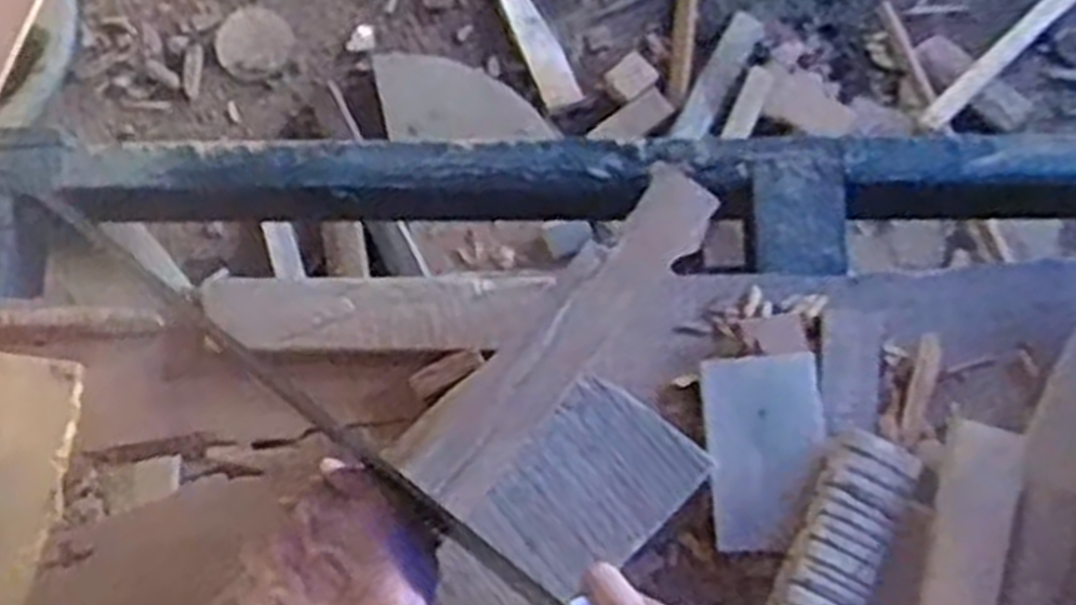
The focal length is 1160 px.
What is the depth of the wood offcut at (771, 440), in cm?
69.3
